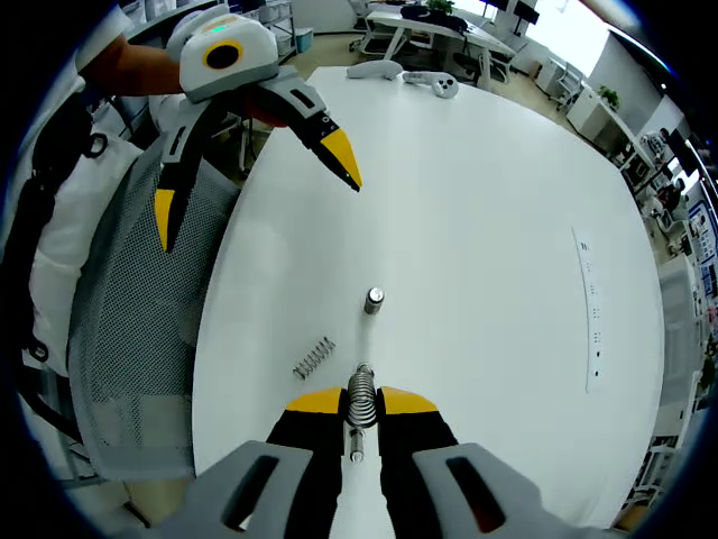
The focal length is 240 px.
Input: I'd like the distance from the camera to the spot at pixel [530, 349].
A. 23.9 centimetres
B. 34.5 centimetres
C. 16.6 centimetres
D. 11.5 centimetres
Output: A.
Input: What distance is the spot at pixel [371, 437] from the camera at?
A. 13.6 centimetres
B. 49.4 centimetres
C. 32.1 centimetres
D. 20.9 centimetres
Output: D.
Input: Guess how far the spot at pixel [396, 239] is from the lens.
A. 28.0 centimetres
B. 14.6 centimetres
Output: A.
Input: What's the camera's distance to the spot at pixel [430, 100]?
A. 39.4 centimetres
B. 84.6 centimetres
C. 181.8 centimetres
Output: A.
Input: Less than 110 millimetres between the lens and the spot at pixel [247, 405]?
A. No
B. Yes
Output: A.
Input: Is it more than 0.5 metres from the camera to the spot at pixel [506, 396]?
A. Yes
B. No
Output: B.
